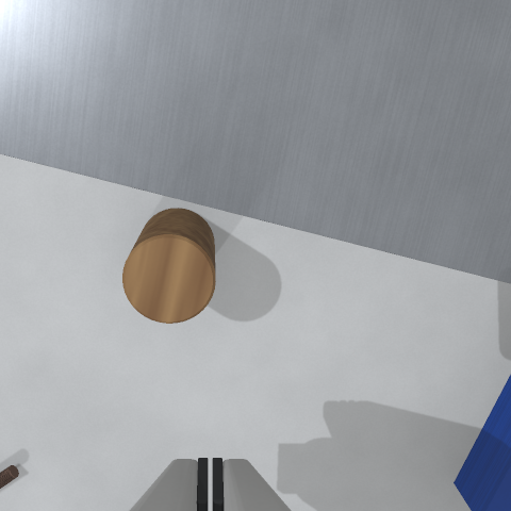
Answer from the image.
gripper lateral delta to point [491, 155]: right 10.8 cm
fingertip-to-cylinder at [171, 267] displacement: left 1.2 cm, up 3.7 cm and forward 5.0 cm
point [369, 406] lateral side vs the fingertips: right
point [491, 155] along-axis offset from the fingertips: 9.8 cm
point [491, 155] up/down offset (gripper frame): up 6.8 cm
